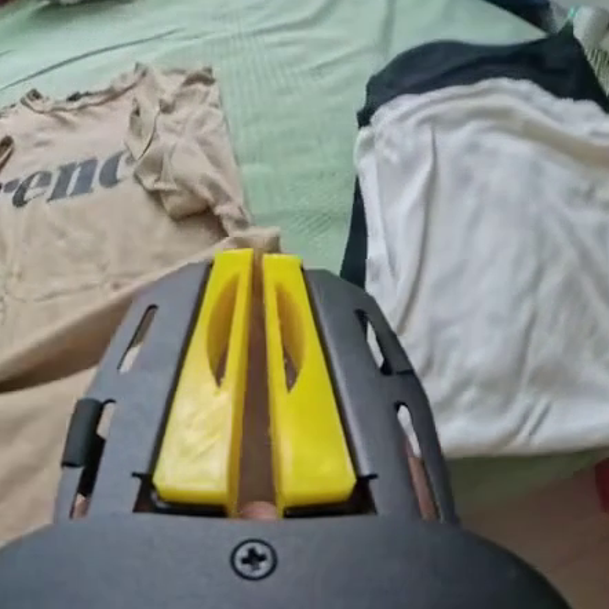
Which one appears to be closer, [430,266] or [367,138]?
[430,266]

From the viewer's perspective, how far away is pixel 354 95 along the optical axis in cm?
45.9

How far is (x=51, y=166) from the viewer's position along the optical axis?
1.339ft

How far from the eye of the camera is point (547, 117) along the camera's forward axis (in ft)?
0.928

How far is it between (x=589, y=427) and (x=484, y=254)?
151mm

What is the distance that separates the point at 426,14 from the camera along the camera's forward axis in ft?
2.221

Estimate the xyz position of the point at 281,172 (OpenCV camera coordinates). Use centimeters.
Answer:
(-2.3, -13.8, 38.8)

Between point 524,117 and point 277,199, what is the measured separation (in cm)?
24.7

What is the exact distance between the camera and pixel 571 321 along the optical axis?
248 mm

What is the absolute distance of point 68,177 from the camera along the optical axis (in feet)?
1.300

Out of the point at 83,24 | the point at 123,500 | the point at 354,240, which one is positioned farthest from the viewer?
the point at 83,24

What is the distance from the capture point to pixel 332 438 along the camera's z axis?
0.072 meters

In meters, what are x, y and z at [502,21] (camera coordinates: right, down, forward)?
(0.497, -0.659, 0.700)

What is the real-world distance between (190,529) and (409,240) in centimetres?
25.5

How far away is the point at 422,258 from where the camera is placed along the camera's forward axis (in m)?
0.269

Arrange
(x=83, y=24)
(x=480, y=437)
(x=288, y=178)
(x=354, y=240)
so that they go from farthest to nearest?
(x=83, y=24), (x=288, y=178), (x=354, y=240), (x=480, y=437)

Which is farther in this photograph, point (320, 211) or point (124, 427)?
point (320, 211)

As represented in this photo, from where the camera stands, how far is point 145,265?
12.99 inches

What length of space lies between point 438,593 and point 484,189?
0.974 feet

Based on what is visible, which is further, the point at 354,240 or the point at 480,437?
the point at 354,240

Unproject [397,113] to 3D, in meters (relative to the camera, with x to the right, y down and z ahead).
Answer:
(0.089, -0.174, 0.323)

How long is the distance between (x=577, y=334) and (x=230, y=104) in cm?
46.5

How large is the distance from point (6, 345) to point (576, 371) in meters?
0.477
